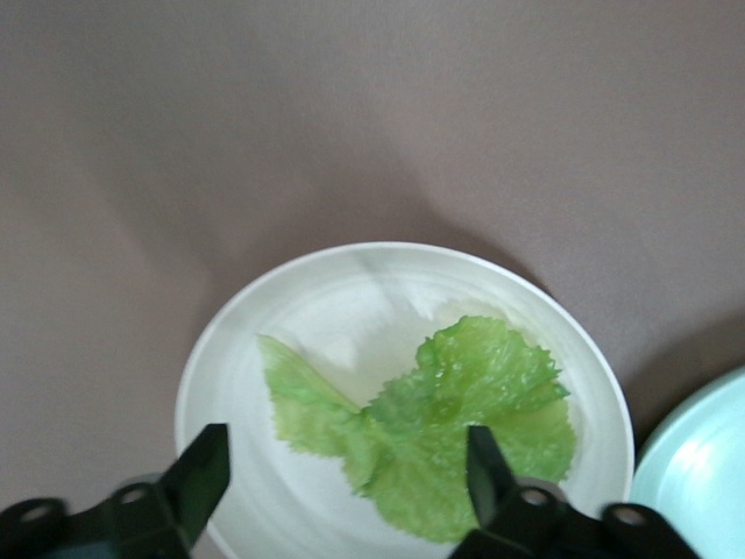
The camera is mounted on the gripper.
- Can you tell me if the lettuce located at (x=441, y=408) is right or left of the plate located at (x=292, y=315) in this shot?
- Right
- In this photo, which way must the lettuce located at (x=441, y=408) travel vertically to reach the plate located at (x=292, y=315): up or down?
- Up
